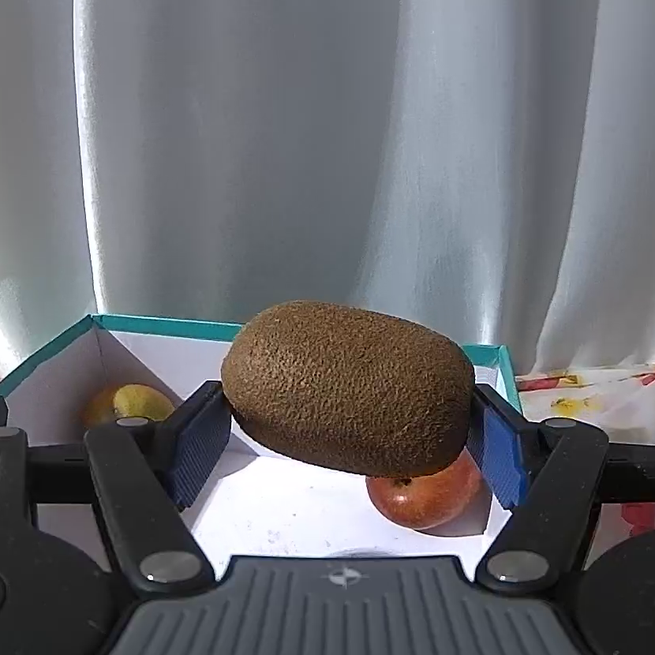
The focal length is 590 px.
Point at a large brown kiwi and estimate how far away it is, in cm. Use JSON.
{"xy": [346, 389], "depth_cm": 11.6}
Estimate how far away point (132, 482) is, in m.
0.073
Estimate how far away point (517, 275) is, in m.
0.419
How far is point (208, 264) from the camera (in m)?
0.417
